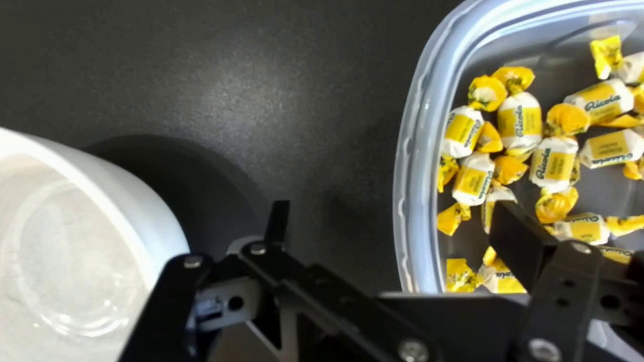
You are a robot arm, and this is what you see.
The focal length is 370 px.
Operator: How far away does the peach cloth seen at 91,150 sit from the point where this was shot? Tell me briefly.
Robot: I can't find the peach cloth in this picture.
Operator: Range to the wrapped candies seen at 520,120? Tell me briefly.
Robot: Somewhere near 0.186m.
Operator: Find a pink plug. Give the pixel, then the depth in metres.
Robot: I don't see a pink plug.
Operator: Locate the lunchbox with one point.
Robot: 415,165
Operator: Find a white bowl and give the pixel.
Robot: 146,209
